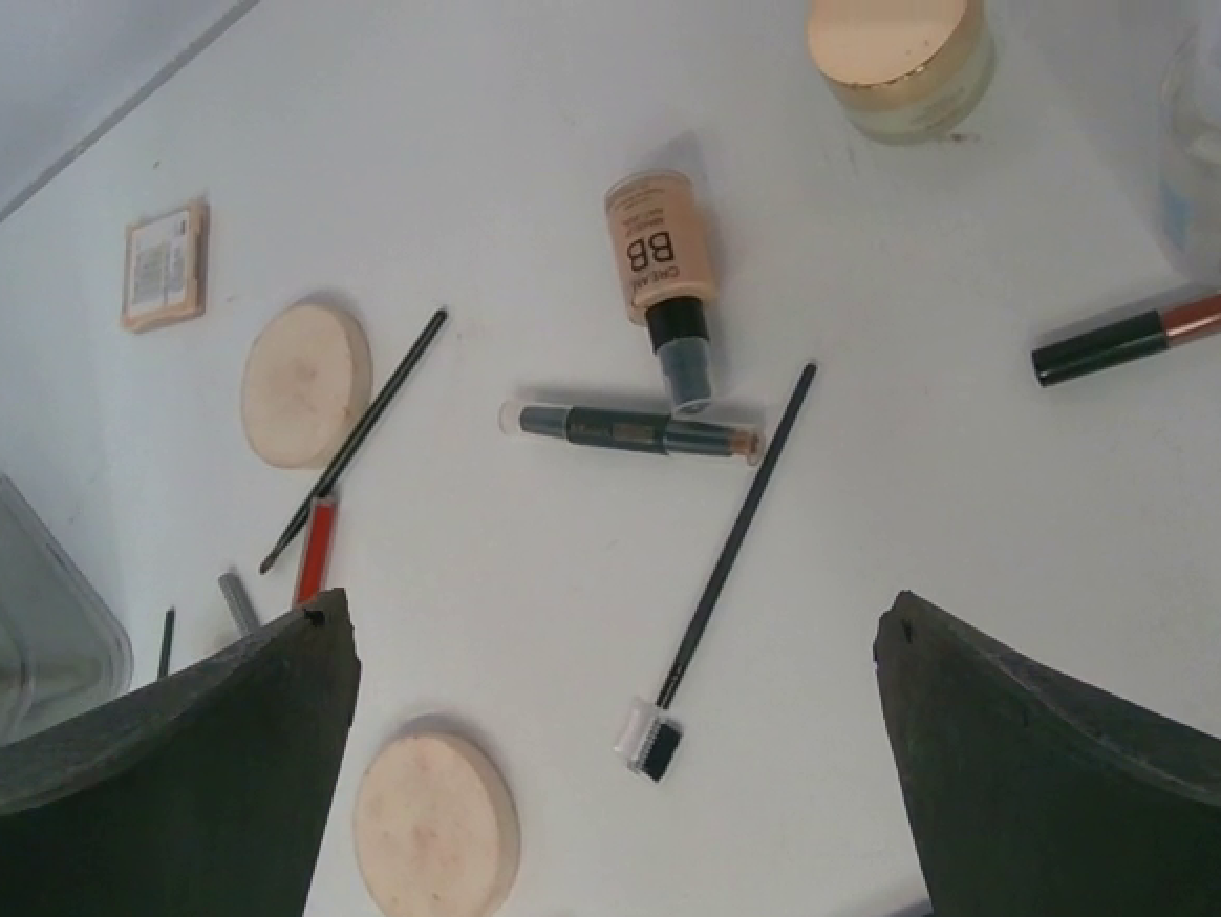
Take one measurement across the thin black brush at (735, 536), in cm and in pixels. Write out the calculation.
Real span ≈ 17.6 cm
Edge pixels: (635, 771), (810, 363)
Span in the image = sqrt((810 - 635)^2 + (771 - 363)^2) = 444 px
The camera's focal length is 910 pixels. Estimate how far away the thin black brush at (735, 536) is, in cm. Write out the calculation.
Depth = focal length * real span / span in the image = 910 * 17.6 / 444 = 36.1 cm
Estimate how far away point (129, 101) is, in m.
0.612
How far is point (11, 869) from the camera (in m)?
0.064
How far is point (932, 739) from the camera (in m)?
0.123
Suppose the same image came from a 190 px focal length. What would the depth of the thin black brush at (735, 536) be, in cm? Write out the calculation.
Depth = focal length * real span / span in the image = 190 * 17.6 / 444 = 7.5 cm
